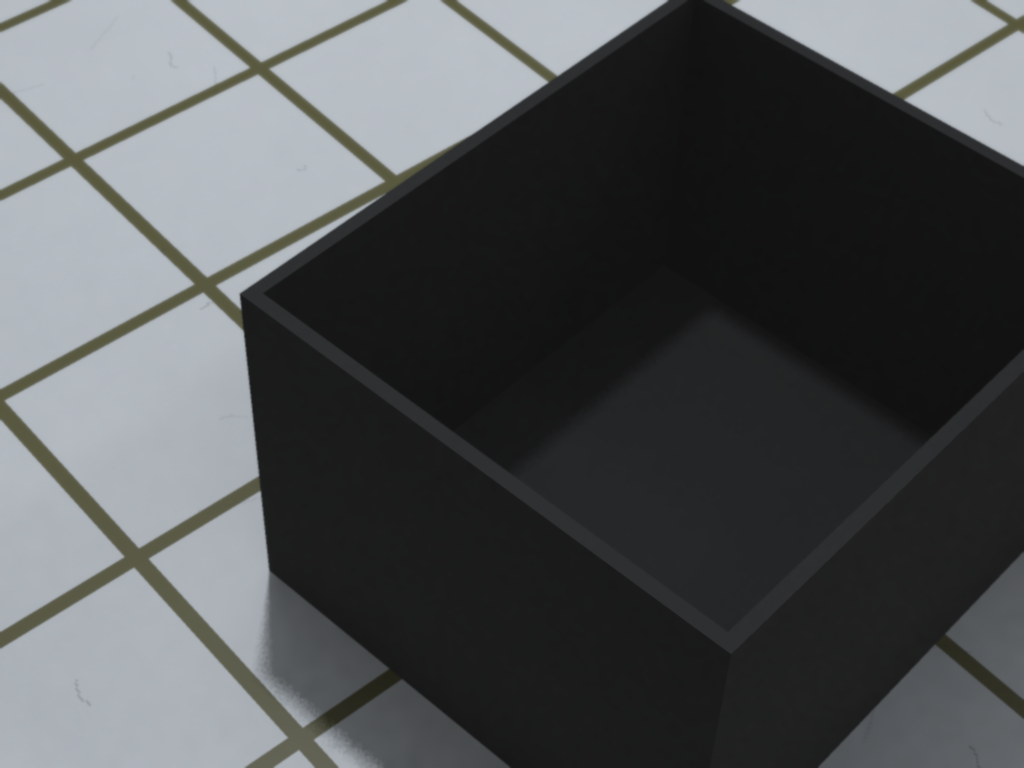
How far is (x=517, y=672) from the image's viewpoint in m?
0.35

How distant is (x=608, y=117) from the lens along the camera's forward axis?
39.9 centimetres

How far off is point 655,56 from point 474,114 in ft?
0.33

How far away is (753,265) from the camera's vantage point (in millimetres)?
433

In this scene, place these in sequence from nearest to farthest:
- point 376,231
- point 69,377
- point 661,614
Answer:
point 661,614 → point 376,231 → point 69,377

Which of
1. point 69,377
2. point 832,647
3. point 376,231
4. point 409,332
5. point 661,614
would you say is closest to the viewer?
point 661,614

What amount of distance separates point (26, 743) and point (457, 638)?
84mm

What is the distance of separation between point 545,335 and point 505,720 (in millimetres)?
99

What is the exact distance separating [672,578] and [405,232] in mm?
89

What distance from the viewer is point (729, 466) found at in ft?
1.36

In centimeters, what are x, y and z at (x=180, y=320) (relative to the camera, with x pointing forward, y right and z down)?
(44.4, -7.3, -1.4)

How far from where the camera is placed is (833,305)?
1.384 ft

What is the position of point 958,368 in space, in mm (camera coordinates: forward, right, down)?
(406, 90, -3)

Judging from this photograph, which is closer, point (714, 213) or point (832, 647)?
point (832, 647)

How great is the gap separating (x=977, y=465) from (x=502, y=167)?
0.10 metres

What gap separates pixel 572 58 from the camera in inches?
20.05

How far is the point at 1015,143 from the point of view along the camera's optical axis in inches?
19.35

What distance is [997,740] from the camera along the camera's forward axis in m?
0.38

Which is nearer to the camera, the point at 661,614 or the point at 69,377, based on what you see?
the point at 661,614

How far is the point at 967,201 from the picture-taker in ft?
1.24

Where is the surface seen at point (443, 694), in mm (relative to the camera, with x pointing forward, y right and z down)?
(373, -13, 58)

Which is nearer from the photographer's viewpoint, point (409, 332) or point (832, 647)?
point (832, 647)

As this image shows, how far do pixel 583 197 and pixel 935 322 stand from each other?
0.07 meters
